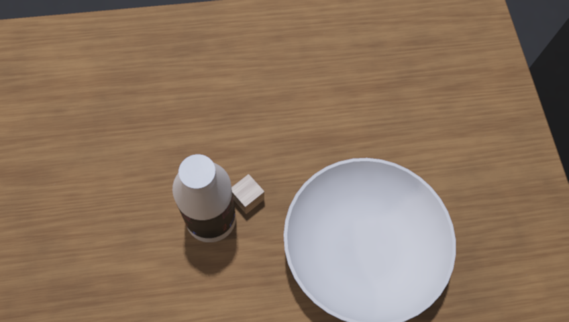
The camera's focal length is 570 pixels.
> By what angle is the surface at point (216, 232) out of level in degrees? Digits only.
90
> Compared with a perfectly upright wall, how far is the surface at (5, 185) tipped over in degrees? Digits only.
90
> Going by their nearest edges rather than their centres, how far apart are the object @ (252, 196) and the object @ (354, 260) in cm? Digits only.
3.5
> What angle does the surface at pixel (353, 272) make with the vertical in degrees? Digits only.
90
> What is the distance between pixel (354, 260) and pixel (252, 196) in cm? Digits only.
12.1
